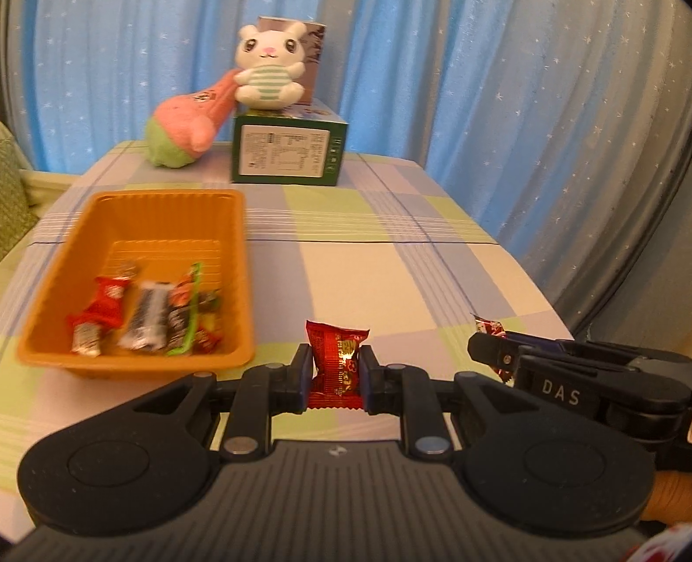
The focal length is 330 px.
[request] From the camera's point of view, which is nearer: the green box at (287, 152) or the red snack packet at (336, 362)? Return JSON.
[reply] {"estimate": "red snack packet"}
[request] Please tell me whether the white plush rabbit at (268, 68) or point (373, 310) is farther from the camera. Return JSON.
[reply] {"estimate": "white plush rabbit at (268, 68)"}
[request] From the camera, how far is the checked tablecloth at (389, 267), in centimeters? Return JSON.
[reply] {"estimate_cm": 45.7}
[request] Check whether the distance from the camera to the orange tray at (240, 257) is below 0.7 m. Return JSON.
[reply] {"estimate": true}
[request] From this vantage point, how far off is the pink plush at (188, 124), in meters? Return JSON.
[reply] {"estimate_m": 0.500}
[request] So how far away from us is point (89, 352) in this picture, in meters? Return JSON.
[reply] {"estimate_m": 0.219}
